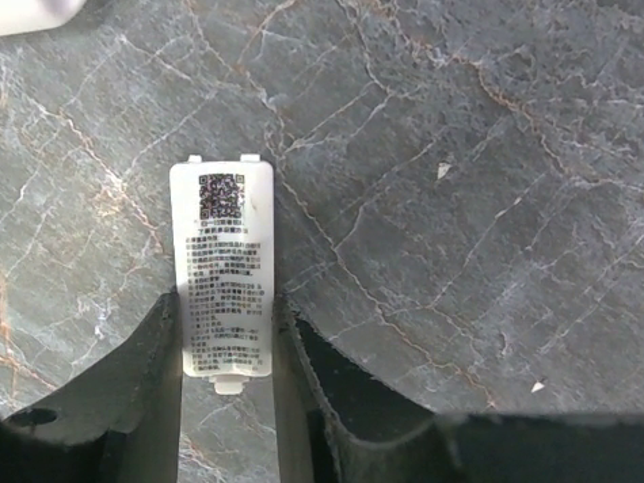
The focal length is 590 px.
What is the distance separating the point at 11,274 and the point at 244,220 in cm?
6.2

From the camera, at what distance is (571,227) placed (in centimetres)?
15.2

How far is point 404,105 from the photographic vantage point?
5.27 inches

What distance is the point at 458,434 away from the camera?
0.036 meters

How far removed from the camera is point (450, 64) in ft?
0.431

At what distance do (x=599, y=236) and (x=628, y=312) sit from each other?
0.025 m

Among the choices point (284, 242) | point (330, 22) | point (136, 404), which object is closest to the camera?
point (136, 404)

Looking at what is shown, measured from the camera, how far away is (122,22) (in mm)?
118

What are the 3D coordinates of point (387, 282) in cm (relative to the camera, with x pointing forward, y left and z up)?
(15.3, -1.6, -1.0)

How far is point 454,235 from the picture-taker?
0.149 meters

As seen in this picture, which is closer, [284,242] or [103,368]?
[103,368]

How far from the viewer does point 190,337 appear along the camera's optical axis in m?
0.147

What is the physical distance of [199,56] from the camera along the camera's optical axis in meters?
0.124

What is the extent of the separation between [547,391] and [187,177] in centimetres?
11.6

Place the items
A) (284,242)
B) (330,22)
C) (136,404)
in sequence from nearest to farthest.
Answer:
(136,404) < (330,22) < (284,242)

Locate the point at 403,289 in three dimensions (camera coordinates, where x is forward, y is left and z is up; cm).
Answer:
(15.4, -2.0, -1.2)

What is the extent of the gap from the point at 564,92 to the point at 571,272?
4.6 cm

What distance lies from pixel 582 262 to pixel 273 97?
0.289 ft

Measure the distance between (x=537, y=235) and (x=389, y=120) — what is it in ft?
0.158

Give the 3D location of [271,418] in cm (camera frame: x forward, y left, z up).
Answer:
(16.8, 1.5, -5.1)

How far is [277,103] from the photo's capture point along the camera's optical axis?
0.130 meters

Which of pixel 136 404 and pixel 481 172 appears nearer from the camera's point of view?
pixel 136 404

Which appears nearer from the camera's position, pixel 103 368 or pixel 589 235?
pixel 103 368
